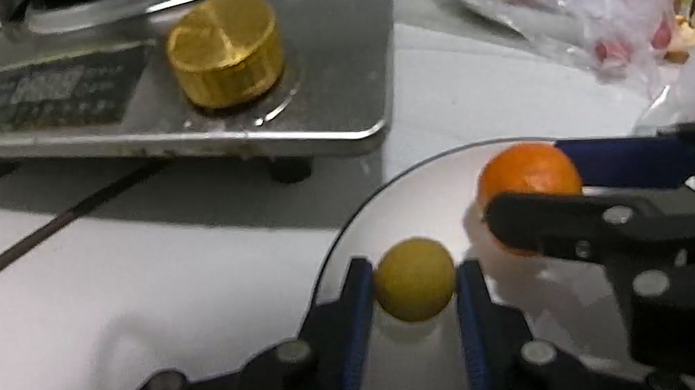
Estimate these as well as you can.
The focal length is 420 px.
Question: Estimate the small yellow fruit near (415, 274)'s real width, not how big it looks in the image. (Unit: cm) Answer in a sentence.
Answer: My estimate is 2.2 centimeters.

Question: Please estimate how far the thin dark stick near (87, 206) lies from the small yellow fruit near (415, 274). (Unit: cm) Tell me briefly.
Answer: Around 18.7 centimeters.

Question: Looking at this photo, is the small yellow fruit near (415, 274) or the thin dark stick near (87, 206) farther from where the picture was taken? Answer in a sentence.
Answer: The thin dark stick is further.

